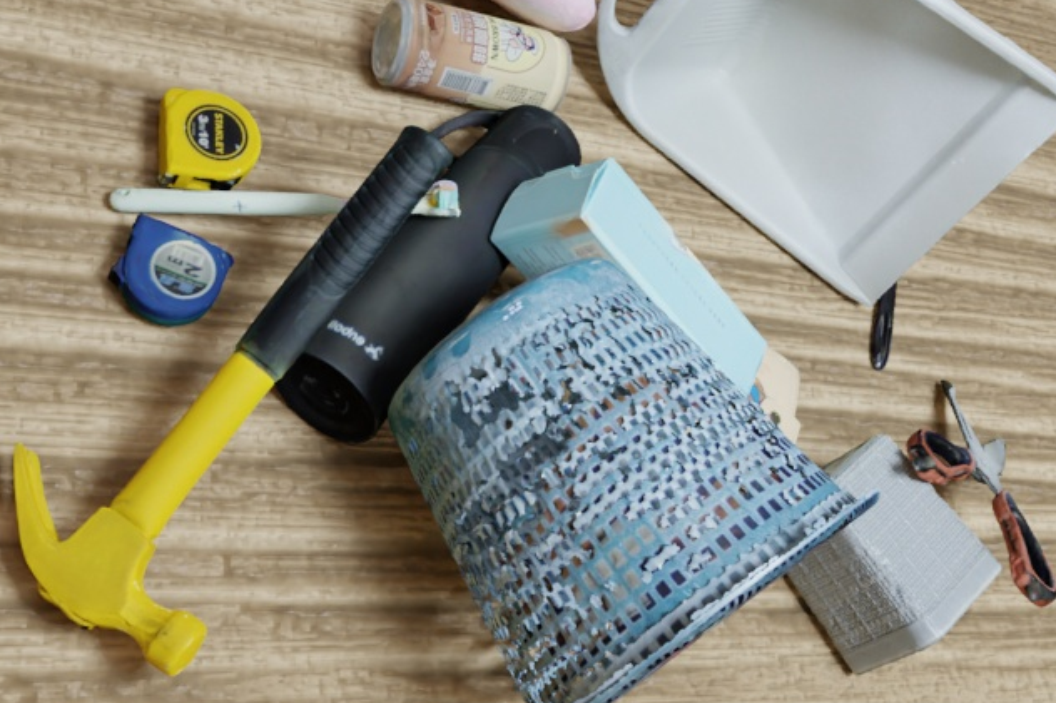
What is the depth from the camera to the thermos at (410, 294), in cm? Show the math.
Edge pixels: (557, 116), (312, 426)
True size across the view: about 23.3 cm
Size in the image = sqrt((557 - 312)^2 + (426 - 116)^2) = 395 px
Focal length: about 1530 px
Distance = focal length * true size / size in the image = 1530 * 23.3 / 395 = 90.3 cm
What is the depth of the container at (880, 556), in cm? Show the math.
Edge pixels: (825, 465), (959, 620)
True size across the view: about 12.9 cm
Size in the image = sqrt((959 - 825)^2 + (620 - 465)^2) = 205 px
Distance = focal length * true size / size in the image = 1530 * 12.9 / 205 = 96.3 cm
